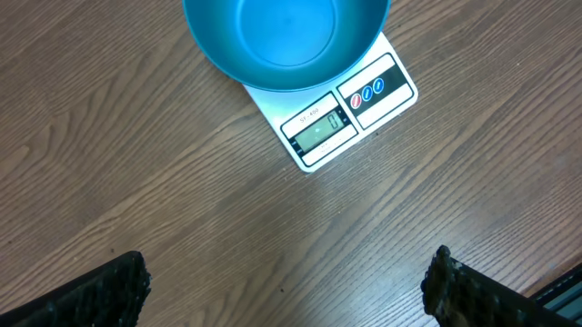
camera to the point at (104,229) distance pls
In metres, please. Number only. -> 0.350
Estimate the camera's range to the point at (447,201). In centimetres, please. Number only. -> 33.7
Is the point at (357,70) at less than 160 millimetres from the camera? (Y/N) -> N
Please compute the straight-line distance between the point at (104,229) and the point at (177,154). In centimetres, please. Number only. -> 12.8
